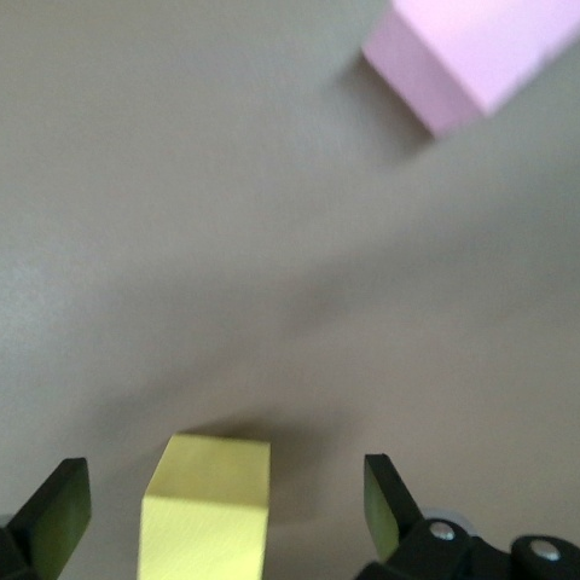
If someone meant to list the yellow block near (206, 500) and the light pink block near (456, 57) from right to left but mistakenly went left to right, which would they name first, the yellow block near (206, 500) or the light pink block near (456, 57)?
Answer:
the yellow block
If you subtract the horizontal image position of the yellow block near (206, 500) from that of the light pink block near (456, 57), measured from the left edge, is the result positive?
Answer:
yes
If rows were numbered upward starting from the bottom edge, which of the light pink block near (456, 57) or the yellow block near (206, 500) would be in a higher-numbered row?
Answer:
the light pink block
Turn the image a quarter turn counterclockwise. Which of the light pink block near (456, 57) or the yellow block near (206, 500) would then be further left?
Answer:
the light pink block
